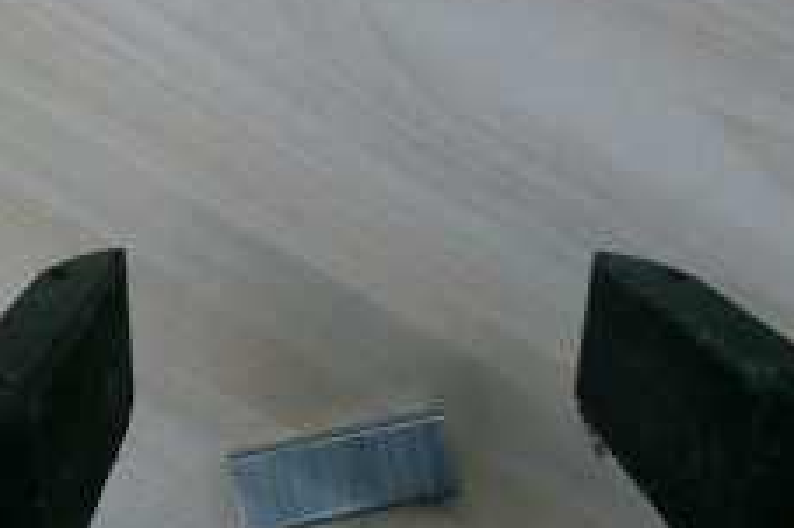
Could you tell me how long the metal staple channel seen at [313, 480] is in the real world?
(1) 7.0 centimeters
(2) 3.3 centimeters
(2) 3.3 centimeters

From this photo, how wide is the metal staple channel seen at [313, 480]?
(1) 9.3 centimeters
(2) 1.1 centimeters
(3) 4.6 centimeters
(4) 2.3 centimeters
(2) 1.1 centimeters

